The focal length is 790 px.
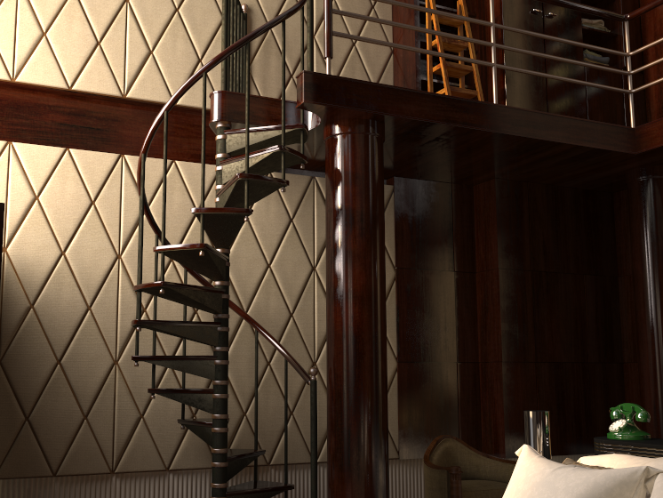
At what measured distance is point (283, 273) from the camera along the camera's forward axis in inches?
188

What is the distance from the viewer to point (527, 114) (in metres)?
4.46

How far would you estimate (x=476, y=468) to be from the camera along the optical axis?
181 inches

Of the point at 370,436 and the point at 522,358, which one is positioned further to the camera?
the point at 522,358

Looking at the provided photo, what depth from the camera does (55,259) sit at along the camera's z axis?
13.7 ft

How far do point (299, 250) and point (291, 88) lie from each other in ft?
3.39

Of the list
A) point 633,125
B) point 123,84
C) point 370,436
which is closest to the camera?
point 370,436

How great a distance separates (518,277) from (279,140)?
204 cm

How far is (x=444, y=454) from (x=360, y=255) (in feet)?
4.56

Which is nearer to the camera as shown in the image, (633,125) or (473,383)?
(633,125)

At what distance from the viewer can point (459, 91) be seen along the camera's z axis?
4937mm

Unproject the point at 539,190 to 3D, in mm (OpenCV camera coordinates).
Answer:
(1427, -398, 5483)

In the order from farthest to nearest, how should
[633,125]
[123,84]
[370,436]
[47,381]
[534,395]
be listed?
[534,395] > [633,125] > [123,84] > [47,381] > [370,436]

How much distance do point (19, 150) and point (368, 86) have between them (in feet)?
6.21

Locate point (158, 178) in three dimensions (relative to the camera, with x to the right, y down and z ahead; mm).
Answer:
(-998, -408, 4518)

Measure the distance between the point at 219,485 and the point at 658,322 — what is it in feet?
9.41

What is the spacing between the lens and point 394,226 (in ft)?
17.1

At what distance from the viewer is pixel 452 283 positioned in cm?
534

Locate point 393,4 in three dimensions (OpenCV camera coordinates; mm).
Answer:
(325, -1294, 4212)

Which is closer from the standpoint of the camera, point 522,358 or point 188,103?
point 188,103

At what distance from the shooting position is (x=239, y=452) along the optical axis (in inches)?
163

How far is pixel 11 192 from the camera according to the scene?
4.14 m

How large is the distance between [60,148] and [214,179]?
90cm
